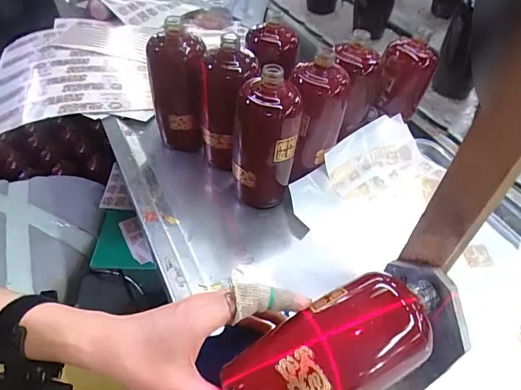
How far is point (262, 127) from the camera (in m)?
0.474
